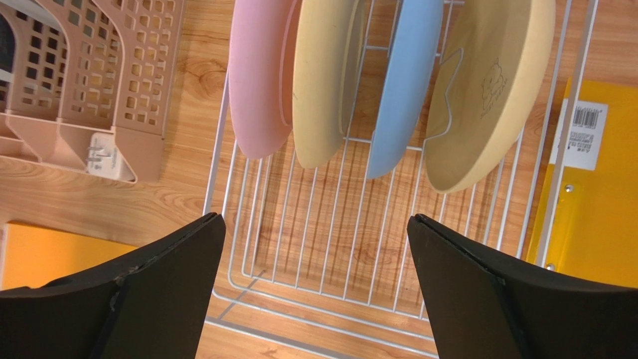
Input: On which side of the pale yellow plate at (486, 46) does the gripper appear in the picture, right or left?
Output: left
Input: Straight-line from the fingertips, is the blue plate at (417, 31) further than 3 inches away? Yes or no?
Output: Yes
